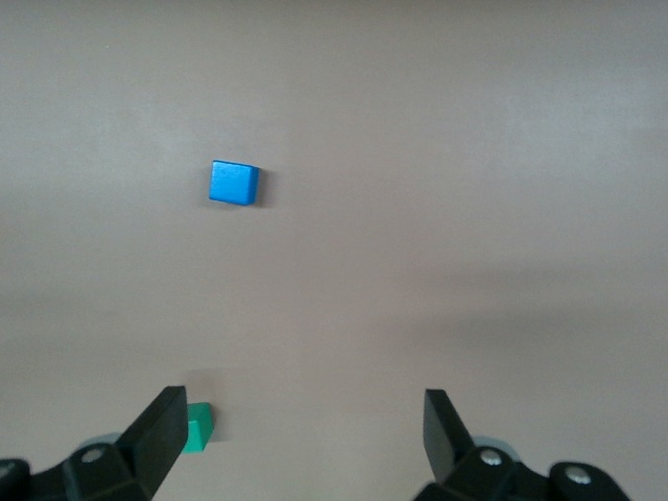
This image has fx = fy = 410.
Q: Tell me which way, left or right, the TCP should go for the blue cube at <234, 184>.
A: left
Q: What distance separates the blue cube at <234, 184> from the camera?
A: 50.2cm
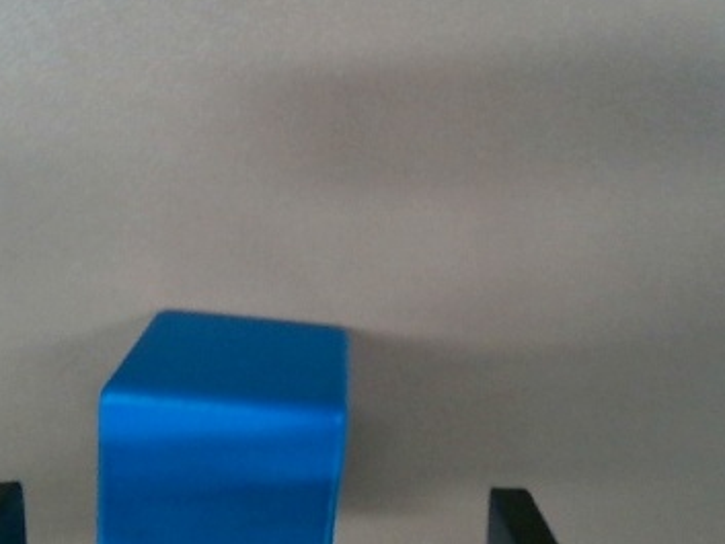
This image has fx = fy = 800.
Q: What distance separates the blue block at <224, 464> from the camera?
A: 15.7cm
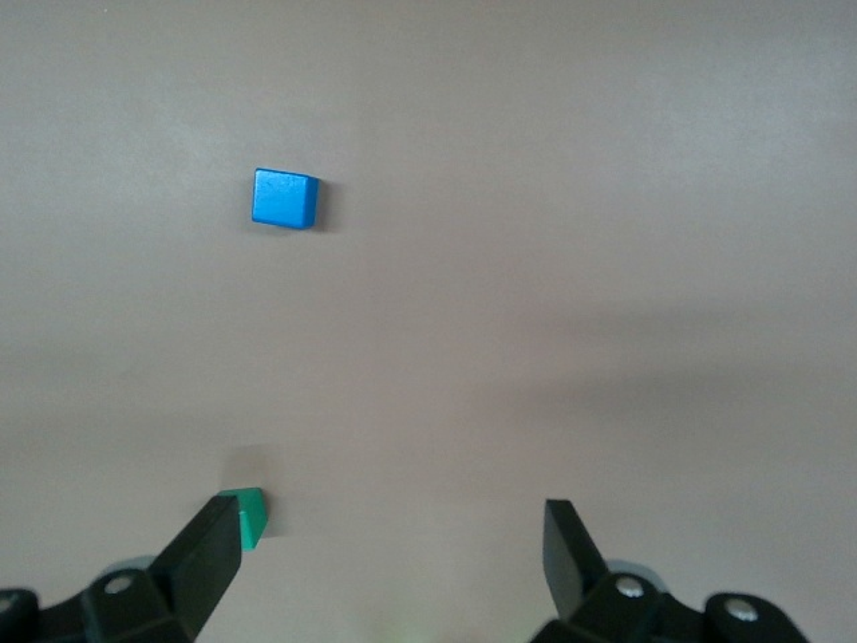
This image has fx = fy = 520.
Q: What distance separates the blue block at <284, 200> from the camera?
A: 48.0cm
